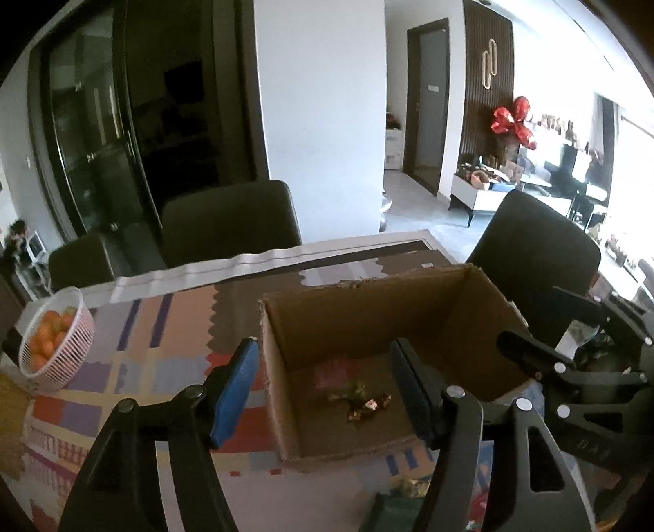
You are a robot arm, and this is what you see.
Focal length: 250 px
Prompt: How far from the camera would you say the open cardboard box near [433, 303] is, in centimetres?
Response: It's 27.4 centimetres away.

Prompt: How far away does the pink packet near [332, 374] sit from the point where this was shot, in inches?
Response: The pink packet near [332, 374] sits about 11.8 inches away.

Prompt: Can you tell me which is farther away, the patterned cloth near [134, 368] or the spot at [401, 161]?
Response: Looks like the spot at [401, 161].

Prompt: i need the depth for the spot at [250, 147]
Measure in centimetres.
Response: Around 108.4 centimetres.

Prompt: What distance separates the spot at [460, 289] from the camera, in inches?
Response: 10.6 inches from the camera.

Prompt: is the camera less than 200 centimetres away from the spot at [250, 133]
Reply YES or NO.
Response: YES

